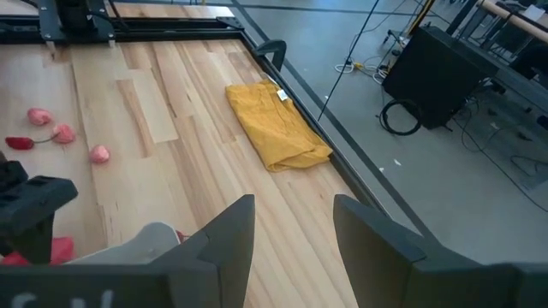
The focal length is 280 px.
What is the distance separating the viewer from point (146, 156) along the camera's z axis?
0.439 meters

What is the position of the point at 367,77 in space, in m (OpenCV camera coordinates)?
(0.899, -0.729, 2.583)

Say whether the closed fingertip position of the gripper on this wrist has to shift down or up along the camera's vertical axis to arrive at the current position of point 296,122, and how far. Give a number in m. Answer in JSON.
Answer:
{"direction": "up", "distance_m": 0.084}

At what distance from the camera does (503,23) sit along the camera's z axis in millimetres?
2079

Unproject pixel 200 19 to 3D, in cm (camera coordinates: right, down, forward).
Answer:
(-18.5, -35.6, 72.0)

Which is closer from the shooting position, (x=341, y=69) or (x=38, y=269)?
(x=38, y=269)

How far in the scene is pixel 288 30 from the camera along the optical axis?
2.811 meters

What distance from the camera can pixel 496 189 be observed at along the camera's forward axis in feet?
6.586

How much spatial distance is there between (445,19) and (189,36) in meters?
3.488

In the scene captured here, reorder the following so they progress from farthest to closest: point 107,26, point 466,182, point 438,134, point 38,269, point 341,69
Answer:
point 341,69 > point 438,134 > point 466,182 > point 107,26 > point 38,269

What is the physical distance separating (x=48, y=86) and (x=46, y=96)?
0.025 meters

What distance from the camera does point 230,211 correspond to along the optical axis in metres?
0.087

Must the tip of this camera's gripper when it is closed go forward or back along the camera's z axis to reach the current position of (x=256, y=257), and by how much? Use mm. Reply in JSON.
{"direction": "forward", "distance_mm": 271}

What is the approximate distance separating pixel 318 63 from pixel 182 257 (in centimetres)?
263.9

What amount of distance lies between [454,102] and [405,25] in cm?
202.6

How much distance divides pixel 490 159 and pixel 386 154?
1.021m

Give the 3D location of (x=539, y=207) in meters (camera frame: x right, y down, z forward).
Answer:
(1.957, 0.383, 2.007)

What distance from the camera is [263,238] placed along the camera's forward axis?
402 mm

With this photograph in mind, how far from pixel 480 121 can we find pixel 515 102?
11.37 inches

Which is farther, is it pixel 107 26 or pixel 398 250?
pixel 107 26

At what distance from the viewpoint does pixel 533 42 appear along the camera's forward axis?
83.62 inches

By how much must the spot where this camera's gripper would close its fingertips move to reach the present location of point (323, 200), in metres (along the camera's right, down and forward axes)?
(0.077, 0.059, 0.364)

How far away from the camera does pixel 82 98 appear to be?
0.482 meters

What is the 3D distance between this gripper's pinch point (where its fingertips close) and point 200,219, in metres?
0.316

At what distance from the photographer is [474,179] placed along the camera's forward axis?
202.1 centimetres

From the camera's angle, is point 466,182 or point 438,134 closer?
point 466,182

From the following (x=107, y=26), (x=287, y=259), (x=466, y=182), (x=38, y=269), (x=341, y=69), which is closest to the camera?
(x=38, y=269)
